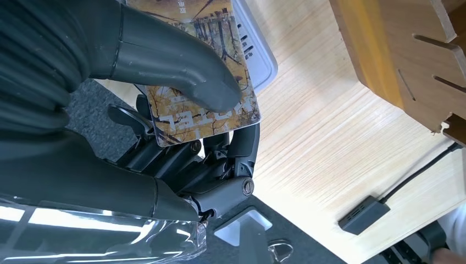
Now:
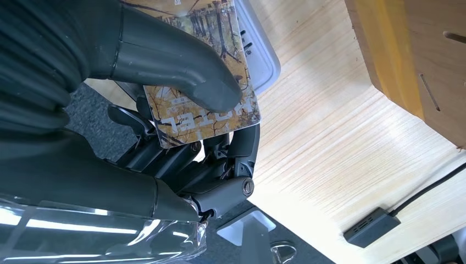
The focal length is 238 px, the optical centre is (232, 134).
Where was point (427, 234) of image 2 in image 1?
[414, 221]
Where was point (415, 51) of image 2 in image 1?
[392, 50]
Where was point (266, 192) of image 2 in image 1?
[265, 184]
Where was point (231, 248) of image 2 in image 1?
[228, 249]
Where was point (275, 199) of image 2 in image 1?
[274, 190]
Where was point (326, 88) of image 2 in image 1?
[317, 85]
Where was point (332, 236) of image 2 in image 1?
[327, 225]
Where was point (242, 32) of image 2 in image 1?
[244, 37]
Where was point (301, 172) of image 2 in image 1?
[297, 164]
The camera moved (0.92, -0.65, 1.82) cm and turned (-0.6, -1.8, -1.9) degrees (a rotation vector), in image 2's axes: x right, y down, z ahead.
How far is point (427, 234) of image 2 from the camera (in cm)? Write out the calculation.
In image 1: (414, 221)
Lens distortion: small
Corrected for the turn = (414, 221) rotated by (0.6, 1.8, 1.9) degrees = (422, 227)
Shift in y = 227 - 234 = -7 px, too small to triangulate
Depth ~ 41.9 cm
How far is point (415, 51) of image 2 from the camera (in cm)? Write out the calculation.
In image 1: (392, 50)
Lens distortion: small
Corrected for the turn = (392, 50) rotated by (0.6, 1.8, 1.9) degrees = (407, 51)
Shift in x = 407 - 415 = -8 px, too small to triangulate
Depth ~ 12.5 cm
